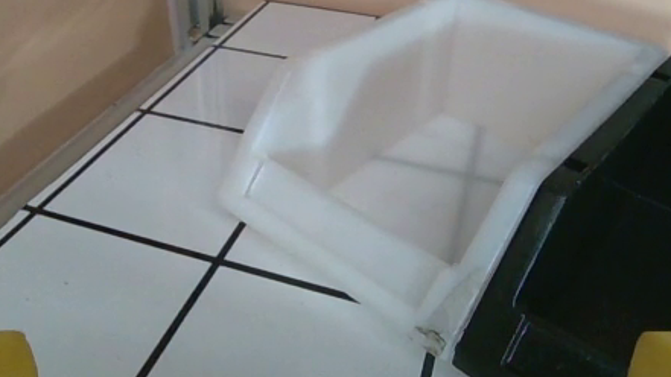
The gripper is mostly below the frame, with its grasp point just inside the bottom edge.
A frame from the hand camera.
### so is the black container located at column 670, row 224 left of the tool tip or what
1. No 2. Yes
1

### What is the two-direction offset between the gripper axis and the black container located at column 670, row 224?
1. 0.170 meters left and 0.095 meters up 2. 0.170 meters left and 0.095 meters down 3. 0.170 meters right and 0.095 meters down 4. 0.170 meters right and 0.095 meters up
3

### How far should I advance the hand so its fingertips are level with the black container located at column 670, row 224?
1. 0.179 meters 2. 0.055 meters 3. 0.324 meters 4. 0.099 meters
1

